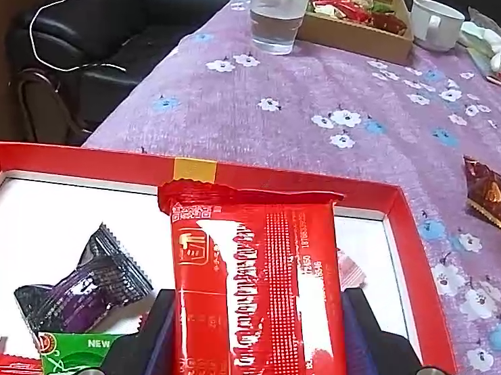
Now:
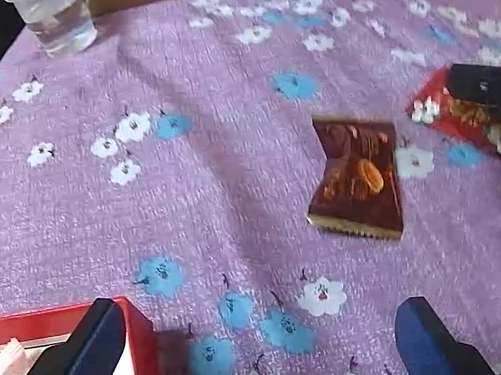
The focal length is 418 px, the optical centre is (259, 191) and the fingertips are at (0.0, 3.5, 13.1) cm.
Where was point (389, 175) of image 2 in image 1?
out of view
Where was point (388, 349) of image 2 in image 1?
out of view
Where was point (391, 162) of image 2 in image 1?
out of view
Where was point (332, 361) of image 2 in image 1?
[478, 273]
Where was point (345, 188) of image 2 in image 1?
[485, 192]
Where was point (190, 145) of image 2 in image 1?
[393, 142]
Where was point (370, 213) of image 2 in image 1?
[495, 210]
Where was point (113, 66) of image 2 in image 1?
[320, 75]
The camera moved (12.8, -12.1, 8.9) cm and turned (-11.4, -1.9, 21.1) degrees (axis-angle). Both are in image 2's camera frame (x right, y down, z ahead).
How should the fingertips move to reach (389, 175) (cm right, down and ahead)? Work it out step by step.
Same point in image 1: out of view, so can't triangulate
Estimated depth ≈ 19.8 cm
Right of the camera ≈ 6.4 cm
Down from the camera ≈ -0.8 cm
From the fingertips = (right, down, depth) - fingertips = (6.4, -0.8, 19.8) - (0.0, 3.5, 13.1) = (6.4, -4.3, 6.7) cm
Is that point where the fingertips would close? no
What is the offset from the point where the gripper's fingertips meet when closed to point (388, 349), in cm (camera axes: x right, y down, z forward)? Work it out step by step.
Same point in image 1: out of view, so can't triangulate
Estimated depth ≈ 15.7 cm
Right of the camera ≈ 5.3 cm
Down from the camera ≈ 6.5 cm
From the fingertips = (right, down, depth) - fingertips = (5.3, 6.5, 15.7) - (0.0, 3.5, 13.1) = (5.3, 3.0, 2.6) cm
Is that point where the fingertips would close? no
